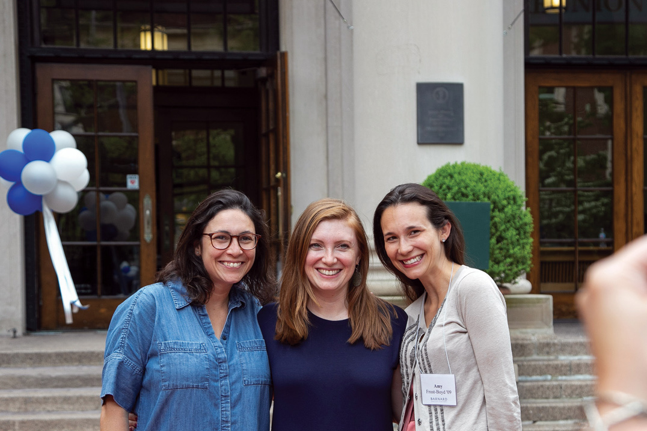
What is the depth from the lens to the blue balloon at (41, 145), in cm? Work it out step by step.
Opposite edges: (38, 128), (38, 160)
Real size across the view ≈ 28.1 cm
Size in pixels = 160 − 128 = 32 px
Focal length ≈ 810 px
Distance = focal length × real size ÷ size in pixels = 810 × 28.1 ÷ 32 = 711.3 cm
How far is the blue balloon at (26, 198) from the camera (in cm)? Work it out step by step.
Opposite edges: (6, 198), (42, 198)
Real size across the view ≈ 31.6 cm
Size in pixels = 42 − 6 = 36 px
Distance = focal length × real size ÷ size in pixels = 810 × 31.6 ÷ 36 = 711.0 cm
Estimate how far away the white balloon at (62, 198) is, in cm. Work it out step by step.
Opposite edges: (72, 186), (51, 210)
Real size across the view ≈ 28.3 cm
Size in pixels = √((72 − 51)² + (210 − 186)²) = 32 px
Distance = focal length × real size ÷ size in pixels = 810 × 28.3 ÷ 32 = 716.3 cm
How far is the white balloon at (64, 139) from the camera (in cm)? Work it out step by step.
Opposite edges: (49, 133), (76, 147)
Real size across the view ≈ 27.8 cm
Size in pixels = √((76 − 49)² + (147 − 133)²) = 30 px
Distance = focal length × real size ÷ size in pixels = 810 × 27.8 ÷ 30 = 750.6 cm
